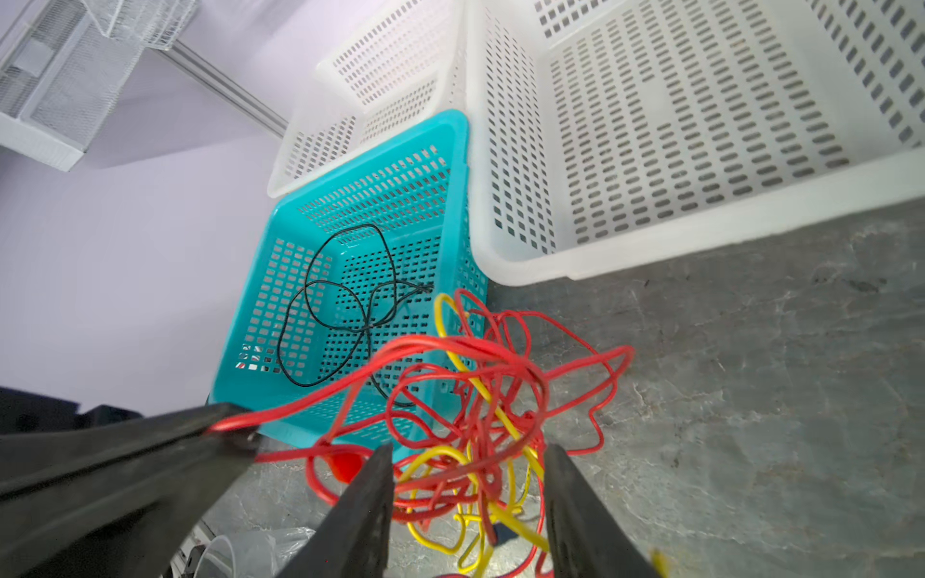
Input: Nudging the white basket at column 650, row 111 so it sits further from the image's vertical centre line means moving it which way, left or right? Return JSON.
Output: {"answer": "right"}
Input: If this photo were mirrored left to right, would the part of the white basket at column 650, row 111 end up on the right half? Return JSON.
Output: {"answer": "no"}
